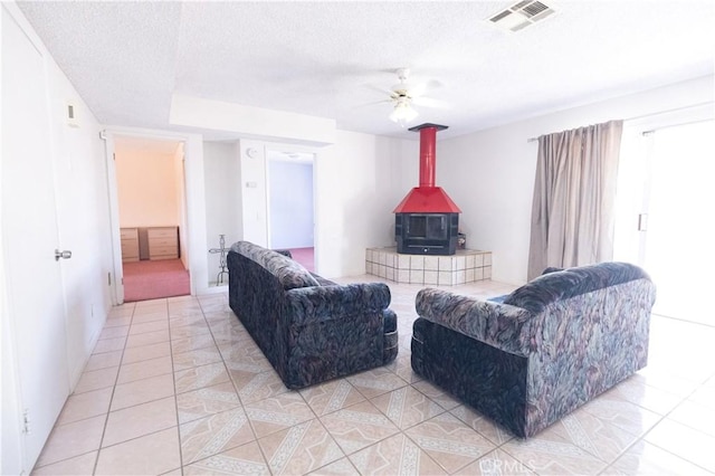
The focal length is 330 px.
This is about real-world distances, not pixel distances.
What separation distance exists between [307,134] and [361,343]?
10.3ft

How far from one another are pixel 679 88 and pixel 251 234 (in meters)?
5.03

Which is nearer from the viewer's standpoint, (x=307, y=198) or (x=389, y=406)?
(x=389, y=406)

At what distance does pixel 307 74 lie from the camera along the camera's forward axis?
302cm

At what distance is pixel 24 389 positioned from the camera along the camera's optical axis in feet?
4.67

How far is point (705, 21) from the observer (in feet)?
7.21

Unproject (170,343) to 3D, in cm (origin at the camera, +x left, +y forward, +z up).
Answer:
(160, 284, -90)

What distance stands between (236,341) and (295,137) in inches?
107

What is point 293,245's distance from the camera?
9.07 m

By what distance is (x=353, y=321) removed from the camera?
2.22m

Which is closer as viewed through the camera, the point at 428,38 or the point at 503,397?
the point at 503,397

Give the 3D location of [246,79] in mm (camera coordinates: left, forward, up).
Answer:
(1064, 3170, 1513)

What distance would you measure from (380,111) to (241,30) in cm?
220

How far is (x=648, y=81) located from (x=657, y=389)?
289 centimetres

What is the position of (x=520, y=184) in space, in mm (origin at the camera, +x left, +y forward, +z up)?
(-2317, 4723, 757)

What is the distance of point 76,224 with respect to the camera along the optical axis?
247 cm

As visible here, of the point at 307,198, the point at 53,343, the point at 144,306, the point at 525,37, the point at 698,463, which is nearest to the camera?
the point at 698,463

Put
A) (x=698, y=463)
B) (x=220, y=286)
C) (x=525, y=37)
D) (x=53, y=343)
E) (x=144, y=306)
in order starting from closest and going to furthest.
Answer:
(x=698, y=463) < (x=53, y=343) < (x=525, y=37) < (x=144, y=306) < (x=220, y=286)

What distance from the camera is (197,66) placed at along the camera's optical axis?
2855mm

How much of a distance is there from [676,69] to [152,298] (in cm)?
599

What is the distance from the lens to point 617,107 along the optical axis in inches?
145

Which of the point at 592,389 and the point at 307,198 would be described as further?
the point at 307,198

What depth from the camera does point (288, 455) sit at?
1.57m
